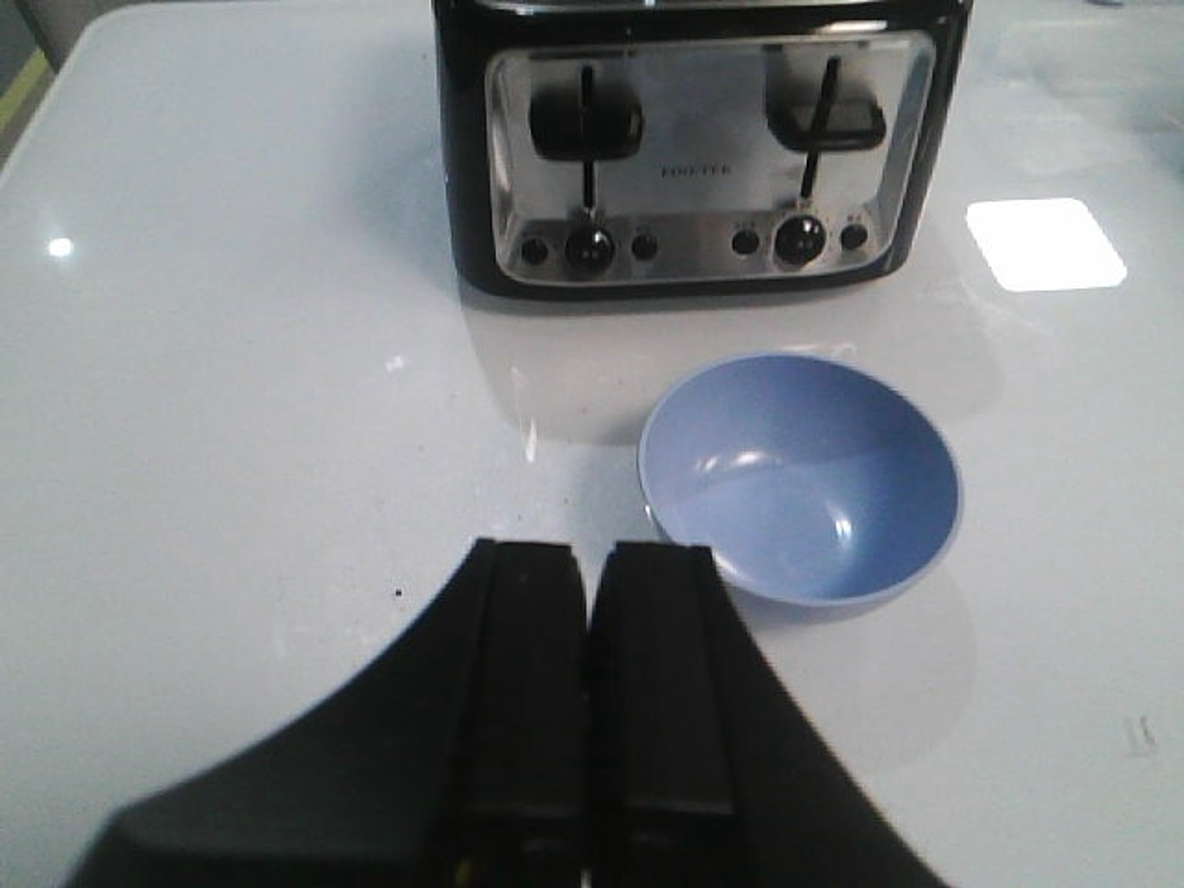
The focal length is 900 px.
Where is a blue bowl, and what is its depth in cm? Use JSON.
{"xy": [790, 463], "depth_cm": 44.2}
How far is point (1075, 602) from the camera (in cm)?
40.3
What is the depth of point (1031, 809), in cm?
34.5
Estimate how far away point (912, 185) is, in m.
0.481
